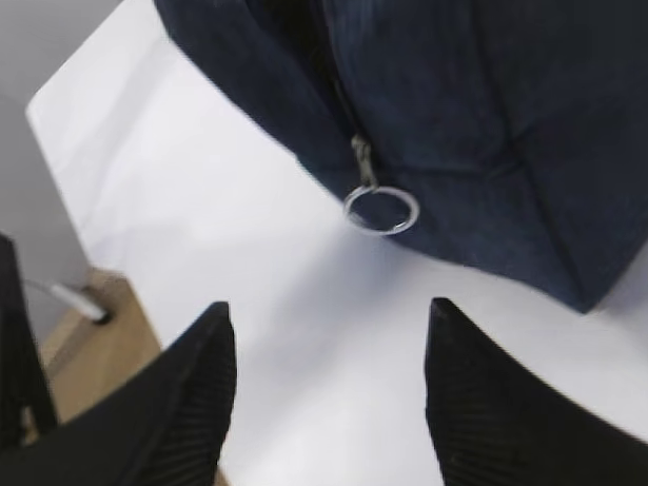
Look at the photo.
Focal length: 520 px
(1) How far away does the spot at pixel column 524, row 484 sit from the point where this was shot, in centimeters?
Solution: 6.5 cm
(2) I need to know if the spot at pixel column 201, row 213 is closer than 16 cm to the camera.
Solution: no
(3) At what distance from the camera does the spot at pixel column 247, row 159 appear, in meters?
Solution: 0.387 m
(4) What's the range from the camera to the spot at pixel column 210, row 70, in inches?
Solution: 6.9 in
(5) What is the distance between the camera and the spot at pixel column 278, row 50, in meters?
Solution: 0.154 m
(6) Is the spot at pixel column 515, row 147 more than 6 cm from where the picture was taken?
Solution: yes
